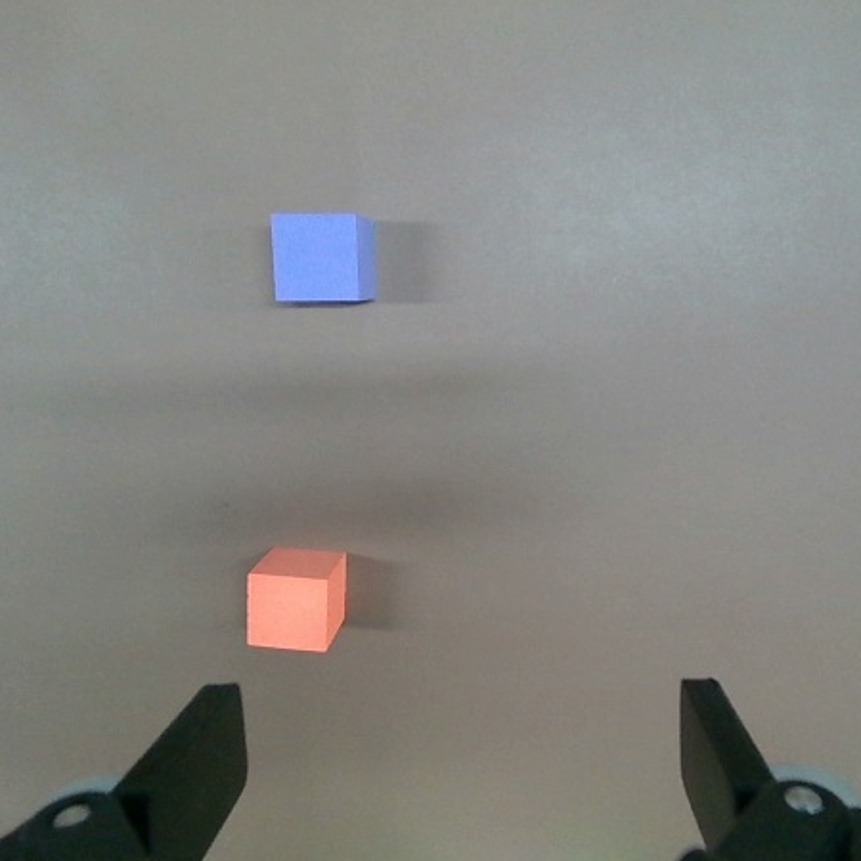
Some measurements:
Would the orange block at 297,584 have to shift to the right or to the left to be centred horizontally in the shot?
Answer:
right
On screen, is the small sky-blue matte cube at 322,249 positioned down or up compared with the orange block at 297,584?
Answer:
up
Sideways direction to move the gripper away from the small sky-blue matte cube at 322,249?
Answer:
right
